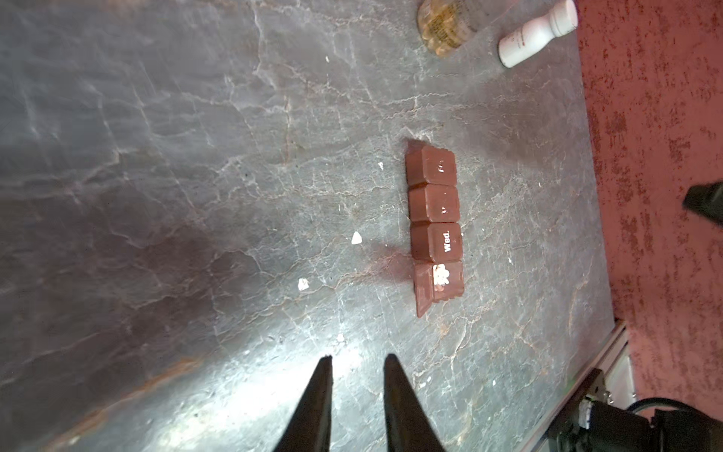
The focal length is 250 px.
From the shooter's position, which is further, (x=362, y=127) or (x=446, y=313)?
(x=446, y=313)

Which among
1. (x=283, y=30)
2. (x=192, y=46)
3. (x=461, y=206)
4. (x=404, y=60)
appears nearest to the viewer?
(x=192, y=46)

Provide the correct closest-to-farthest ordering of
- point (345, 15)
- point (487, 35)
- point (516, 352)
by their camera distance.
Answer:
point (345, 15), point (516, 352), point (487, 35)

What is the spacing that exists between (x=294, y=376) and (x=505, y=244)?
0.27 m

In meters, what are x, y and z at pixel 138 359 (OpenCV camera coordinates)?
(-0.098, 0.056, 0.113)

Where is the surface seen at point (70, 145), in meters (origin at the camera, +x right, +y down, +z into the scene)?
(-0.122, -0.031, 0.107)

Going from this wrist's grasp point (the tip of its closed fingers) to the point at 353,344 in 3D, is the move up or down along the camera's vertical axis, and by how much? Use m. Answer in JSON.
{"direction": "down", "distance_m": 0.026}

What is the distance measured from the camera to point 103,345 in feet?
0.35

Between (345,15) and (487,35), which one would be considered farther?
(487,35)

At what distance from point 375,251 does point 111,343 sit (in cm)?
14.8

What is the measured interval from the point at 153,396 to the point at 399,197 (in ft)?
0.60

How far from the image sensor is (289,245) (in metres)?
0.16

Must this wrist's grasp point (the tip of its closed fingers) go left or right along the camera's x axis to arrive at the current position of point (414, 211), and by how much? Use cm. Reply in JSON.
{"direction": "right", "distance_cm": 4.6}

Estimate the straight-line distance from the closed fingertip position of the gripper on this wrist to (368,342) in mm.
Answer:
92

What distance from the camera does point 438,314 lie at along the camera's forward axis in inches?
8.85

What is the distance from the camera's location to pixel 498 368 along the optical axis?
10.59 inches

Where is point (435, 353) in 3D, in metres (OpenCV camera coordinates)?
(0.065, 0.104, 0.218)

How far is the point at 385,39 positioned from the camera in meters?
0.22

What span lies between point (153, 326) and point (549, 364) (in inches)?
17.01

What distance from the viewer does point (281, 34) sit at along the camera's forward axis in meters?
0.16

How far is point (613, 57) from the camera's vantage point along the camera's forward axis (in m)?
0.53

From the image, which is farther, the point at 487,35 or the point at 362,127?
the point at 487,35

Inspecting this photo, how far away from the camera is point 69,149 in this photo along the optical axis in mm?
107

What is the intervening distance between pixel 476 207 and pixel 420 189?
4.17 inches

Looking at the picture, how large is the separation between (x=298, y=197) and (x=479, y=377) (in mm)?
239

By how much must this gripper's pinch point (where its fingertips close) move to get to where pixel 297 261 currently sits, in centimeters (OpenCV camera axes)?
(-3.7, -2.9, 6.3)

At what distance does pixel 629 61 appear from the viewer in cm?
51.5
